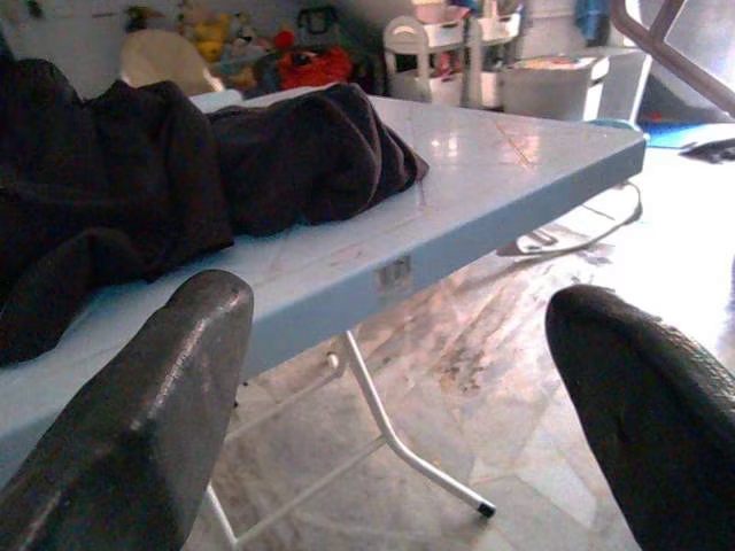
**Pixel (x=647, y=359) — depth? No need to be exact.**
0.07 m

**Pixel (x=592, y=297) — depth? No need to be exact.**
0.09 m

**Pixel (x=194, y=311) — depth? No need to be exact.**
0.08 m

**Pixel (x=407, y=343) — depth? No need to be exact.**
1.30 m

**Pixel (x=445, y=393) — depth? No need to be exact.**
1.13 m

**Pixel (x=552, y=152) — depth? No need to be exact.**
0.42 m

